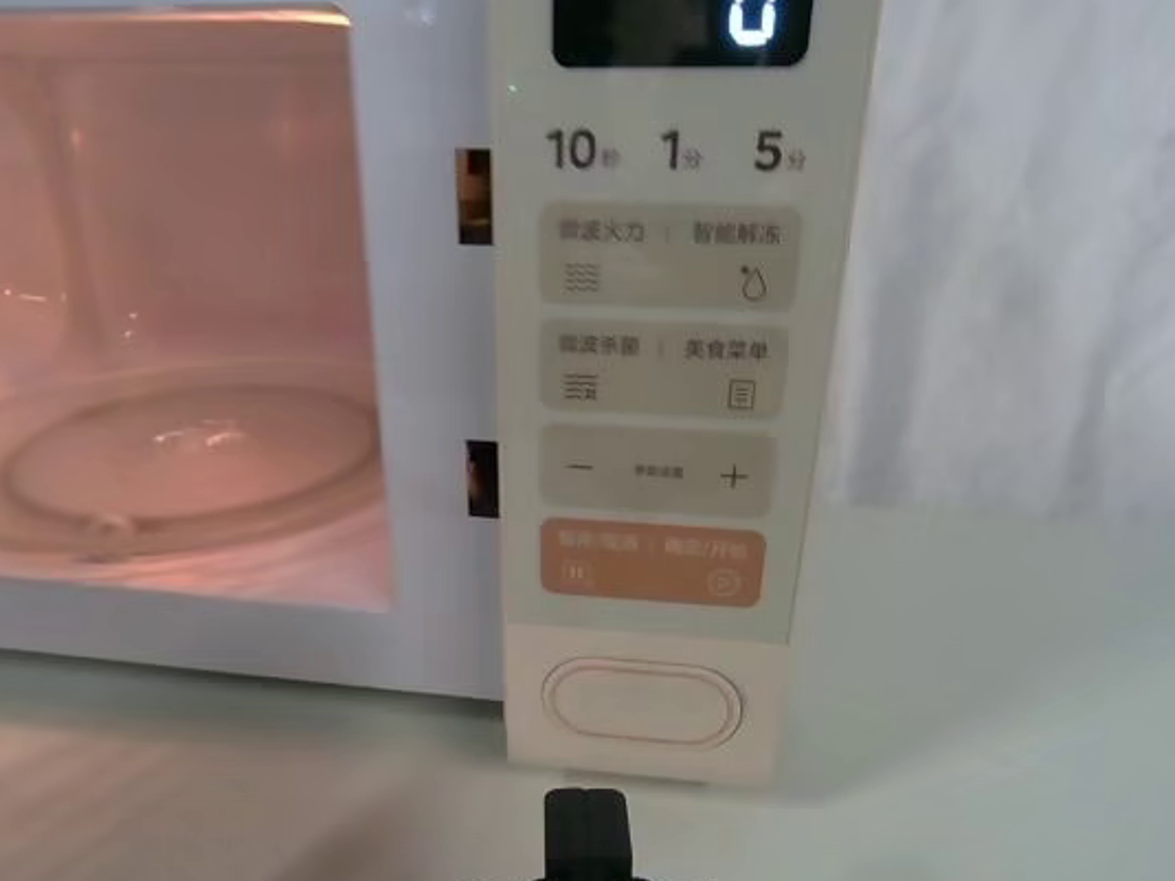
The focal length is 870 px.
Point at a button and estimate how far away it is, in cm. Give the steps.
Pixel: (642, 701)
Opposite edges: (545, 695), (742, 709)
Apparent size = sqrt((742 - 545)^2 + (709 - 695)^2) = 197 px
Real size: about 5.7 cm
Depth = focal length * real size / apparent size = 870 * 5.7 / 197 = 25.2 cm
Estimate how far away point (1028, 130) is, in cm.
44.5
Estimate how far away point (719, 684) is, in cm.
24.3
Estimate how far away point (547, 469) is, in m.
0.223
